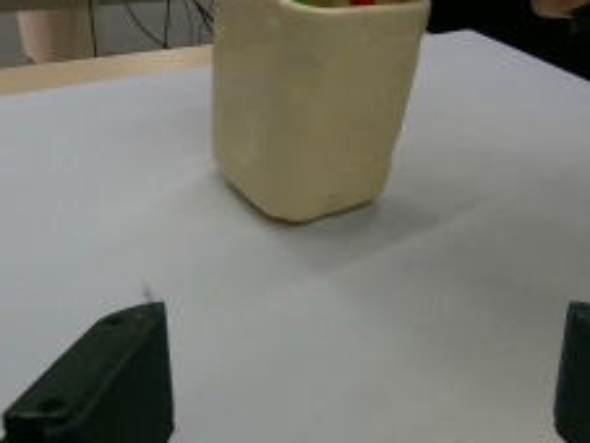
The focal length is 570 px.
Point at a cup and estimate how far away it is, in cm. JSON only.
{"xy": [314, 95], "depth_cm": 25.1}
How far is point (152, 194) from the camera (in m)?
0.31
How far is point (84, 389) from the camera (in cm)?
7.1
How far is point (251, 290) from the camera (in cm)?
26.6
